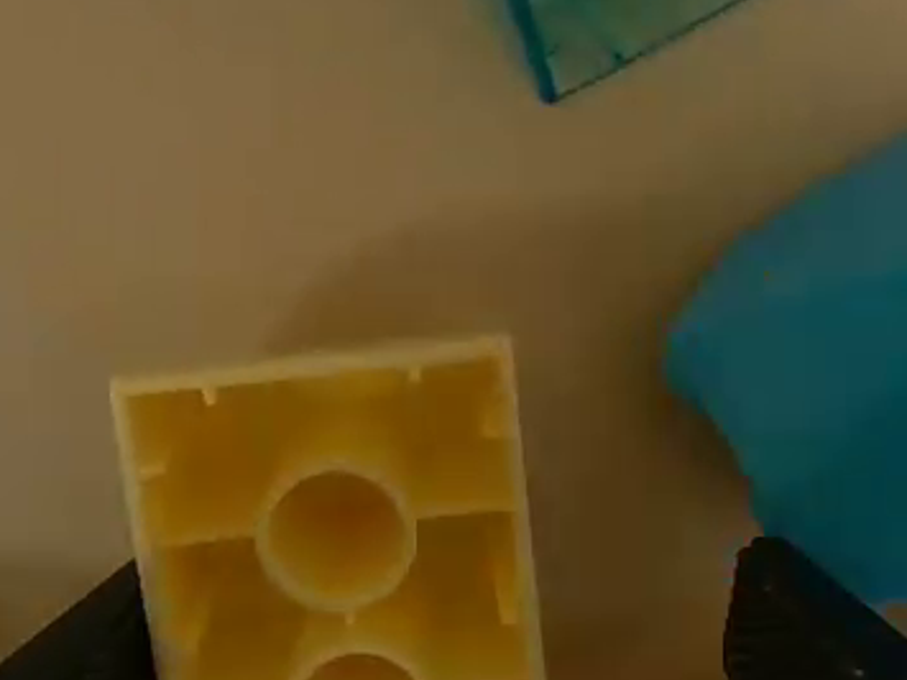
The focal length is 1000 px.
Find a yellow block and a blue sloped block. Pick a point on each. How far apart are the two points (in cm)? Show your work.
Yellow block: pixel (338, 540), depth ≈ 8.2 cm
Blue sloped block: pixel (898, 359), depth ≈ 7.8 cm
Gap in the image plane ≈ 4.7 cm
Depth gap = 8.2 - 7.8 = 0.4 cm
Straight-line distance = √(gap in the image plane² + depth gap²) = √(4.7² + 0.4²) = 4.7 cm
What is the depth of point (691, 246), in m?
0.10
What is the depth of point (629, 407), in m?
0.10
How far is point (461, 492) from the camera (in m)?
0.08
